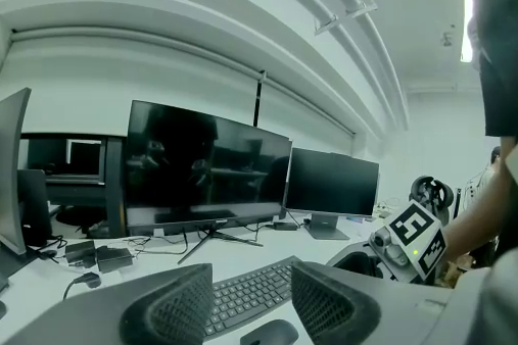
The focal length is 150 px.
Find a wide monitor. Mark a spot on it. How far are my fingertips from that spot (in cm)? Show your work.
Where the fingertips would meet: pixel (264, 258), depth ≈ 11.0 cm
Wide monitor: pixel (205, 169), depth ≈ 48.3 cm
Ahead = object depth - fingertip depth = 48.3 - 11.0 = 37.3 cm
Right of the fingertips ≈ -16.3 cm
Down from the fingertips ≈ -11.1 cm
Total distance = √(ahead² + right² + down²) = √(37.3² + (-16.3)² + (-11.1)²) = 42.2 cm
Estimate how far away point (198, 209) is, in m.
0.494
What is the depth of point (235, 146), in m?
0.528
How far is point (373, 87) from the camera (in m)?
1.138
